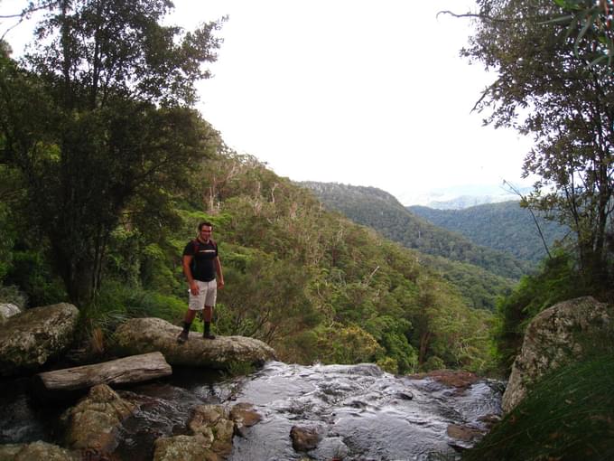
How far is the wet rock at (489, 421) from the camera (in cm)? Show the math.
Opposite edges: (478, 420), (500, 420)
True size ~ 32.6 cm
Size in pixels = 500 - 478 = 22 px
Focal length ~ 410 px
Distance = focal length * true size / size in pixels = 410 * 32.6 / 22 = 607.5 cm
